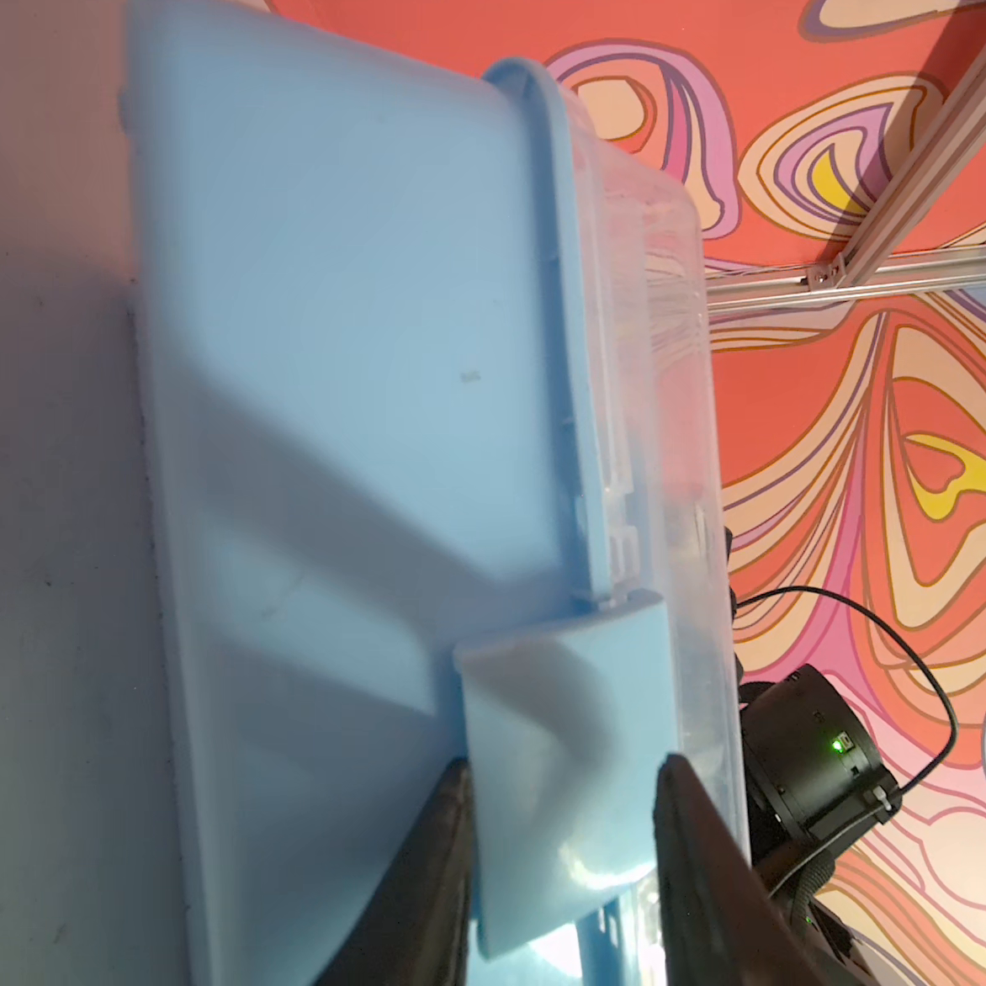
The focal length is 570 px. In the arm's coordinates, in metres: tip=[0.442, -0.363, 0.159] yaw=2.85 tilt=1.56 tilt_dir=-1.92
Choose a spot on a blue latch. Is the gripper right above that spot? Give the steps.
Blue latch: pixel (553, 719)
Where the gripper would land: (543, 800)
Error right in the picture: about -0.008 m
Error up in the picture: about 0.008 m
Picture right, in the arm's axes = (cos(yaw), sin(yaw)) = (cos(2.85), sin(2.85)) = (-0.958, 0.287)
Picture up, in the arm's axes = (-sin(yaw), cos(yaw)) = (-0.287, -0.958)
Move = error right * picture right + error up * picture up = -0.008 * (-0.958, 0.287) + 0.008 * (-0.287, -0.958) = (0.005, -0.010) m
New position = tip + move = (0.442, -0.363) + (0.005, -0.010) = (0.447, -0.373) m
Distance to move = sqrt(0.005^2 + (-0.010)^2) = 0.011 m
Lined up (within 0.02 m)? 0.011 < 0.02, so yes
